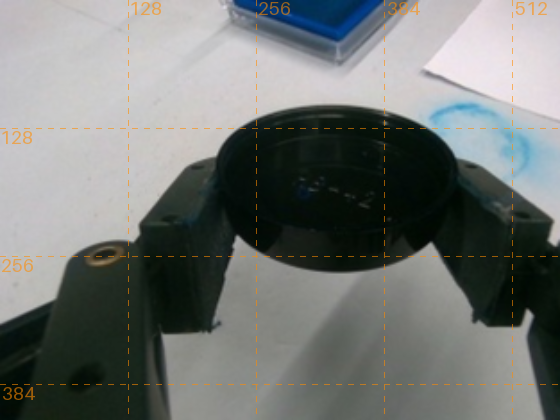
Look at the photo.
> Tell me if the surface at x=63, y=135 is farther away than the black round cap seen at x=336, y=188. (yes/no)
Yes.
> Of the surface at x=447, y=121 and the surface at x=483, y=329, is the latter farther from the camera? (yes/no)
No.
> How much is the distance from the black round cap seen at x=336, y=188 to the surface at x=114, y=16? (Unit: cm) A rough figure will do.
26 centimeters.
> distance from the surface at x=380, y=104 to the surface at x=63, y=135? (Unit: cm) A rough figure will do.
17 centimeters.
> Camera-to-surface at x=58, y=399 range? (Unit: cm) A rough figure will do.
4 centimeters.
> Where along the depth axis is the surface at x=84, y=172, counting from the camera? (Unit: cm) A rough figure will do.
20 centimeters.
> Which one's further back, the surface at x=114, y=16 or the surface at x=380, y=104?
The surface at x=114, y=16.
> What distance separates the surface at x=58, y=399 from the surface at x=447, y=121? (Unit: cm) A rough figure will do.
18 centimeters.
